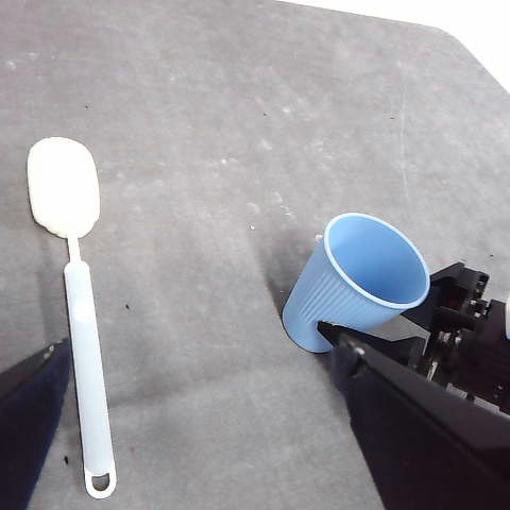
Is the gripper's aim off the cup brush at (82, 319) by no more than 2 inches? Reply YES or NO.
=> NO
Along the gripper's axis, how far is the cup brush at (82, 319) ahead of the jaws in inches? Just the number.
=> 7.6
